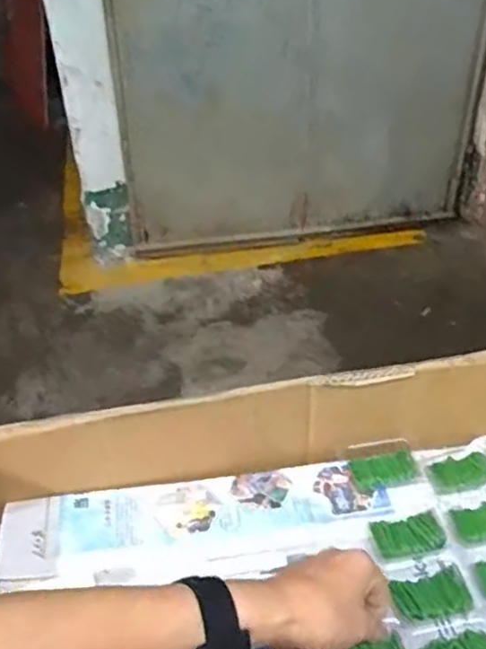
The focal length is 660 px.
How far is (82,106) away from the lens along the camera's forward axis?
74.05 inches

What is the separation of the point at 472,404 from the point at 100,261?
161.3 centimetres

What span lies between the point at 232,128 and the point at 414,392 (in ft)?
5.031

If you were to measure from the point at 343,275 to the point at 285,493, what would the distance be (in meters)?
1.816

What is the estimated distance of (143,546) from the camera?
57.8 centimetres

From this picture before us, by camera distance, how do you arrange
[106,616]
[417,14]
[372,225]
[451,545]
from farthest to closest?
[372,225] > [417,14] > [451,545] > [106,616]

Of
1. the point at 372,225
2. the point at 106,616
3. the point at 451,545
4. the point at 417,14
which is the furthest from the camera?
the point at 372,225

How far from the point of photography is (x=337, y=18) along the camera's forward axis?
6.230ft

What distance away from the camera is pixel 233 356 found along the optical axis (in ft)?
5.859

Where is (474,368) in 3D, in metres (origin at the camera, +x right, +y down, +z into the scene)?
(0.224, 0.043, 0.636)

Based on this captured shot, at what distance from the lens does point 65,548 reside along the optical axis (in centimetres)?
57.7

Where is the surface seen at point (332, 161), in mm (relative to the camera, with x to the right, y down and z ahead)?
(288, -524, 2150)

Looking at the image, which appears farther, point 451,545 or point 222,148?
point 222,148

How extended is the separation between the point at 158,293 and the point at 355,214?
718mm

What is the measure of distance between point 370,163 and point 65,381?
3.956 feet

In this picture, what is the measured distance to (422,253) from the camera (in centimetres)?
235.3

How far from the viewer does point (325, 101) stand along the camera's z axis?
2.037 metres

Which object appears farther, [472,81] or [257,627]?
[472,81]

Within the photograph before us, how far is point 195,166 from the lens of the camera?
2047 mm

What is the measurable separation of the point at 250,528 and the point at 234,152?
1.616 meters

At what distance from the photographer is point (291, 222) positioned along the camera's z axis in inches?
86.83

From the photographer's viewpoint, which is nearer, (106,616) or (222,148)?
(106,616)

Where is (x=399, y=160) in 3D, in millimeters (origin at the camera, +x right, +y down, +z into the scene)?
(515, -539, 2190)
